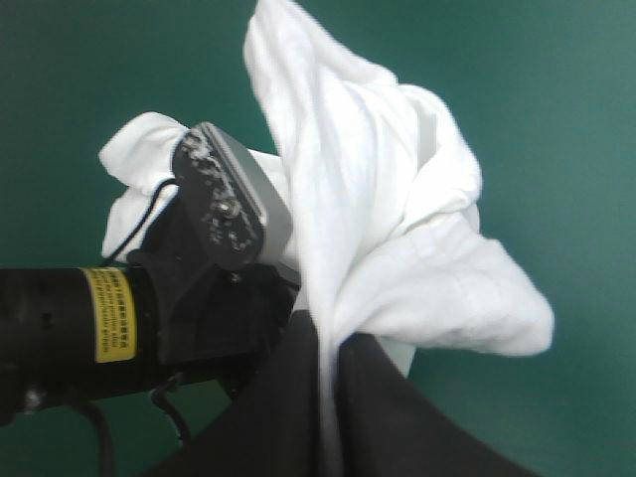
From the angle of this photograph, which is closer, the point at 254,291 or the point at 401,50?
the point at 254,291

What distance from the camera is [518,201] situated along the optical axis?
0.935 feet

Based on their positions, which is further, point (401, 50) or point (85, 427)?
point (85, 427)

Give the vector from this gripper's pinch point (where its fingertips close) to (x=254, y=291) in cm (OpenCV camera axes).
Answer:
(-2.8, 0.0, 8.7)

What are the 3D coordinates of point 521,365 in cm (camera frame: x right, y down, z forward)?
(11.2, 8.2, 27.2)

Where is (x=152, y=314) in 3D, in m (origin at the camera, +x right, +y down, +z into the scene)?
(-0.066, 0.040, 0.197)

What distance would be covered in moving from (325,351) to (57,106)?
0.485 meters

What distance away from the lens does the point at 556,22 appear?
0.945 ft

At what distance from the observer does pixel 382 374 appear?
87 millimetres

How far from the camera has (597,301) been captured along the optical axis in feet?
0.857

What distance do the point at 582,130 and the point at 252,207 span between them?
206 mm

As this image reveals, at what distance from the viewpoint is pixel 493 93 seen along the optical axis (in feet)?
0.983

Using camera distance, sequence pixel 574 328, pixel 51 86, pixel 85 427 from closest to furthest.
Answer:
pixel 574 328
pixel 85 427
pixel 51 86

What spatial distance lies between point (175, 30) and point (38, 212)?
21.9cm

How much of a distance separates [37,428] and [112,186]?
219mm

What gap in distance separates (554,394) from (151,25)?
421 mm

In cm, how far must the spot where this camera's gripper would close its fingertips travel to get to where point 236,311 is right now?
9.1

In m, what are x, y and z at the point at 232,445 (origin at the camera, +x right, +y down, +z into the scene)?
(-0.011, 0.031, 0.067)

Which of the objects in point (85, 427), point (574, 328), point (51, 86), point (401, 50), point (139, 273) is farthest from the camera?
point (51, 86)

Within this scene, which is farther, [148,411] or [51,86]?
[51,86]

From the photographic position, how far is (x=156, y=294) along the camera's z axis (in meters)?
0.200

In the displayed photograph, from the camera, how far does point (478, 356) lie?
28.3cm

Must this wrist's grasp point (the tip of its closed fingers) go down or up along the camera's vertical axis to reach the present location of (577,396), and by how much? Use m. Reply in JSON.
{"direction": "down", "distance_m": 0.062}

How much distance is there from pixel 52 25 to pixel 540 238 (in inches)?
19.99

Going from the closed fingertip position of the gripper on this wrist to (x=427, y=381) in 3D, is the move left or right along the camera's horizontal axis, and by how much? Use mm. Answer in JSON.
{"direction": "right", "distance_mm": 64}

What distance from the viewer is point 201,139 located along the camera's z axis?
0.594ft

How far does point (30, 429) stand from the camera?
43.1 cm
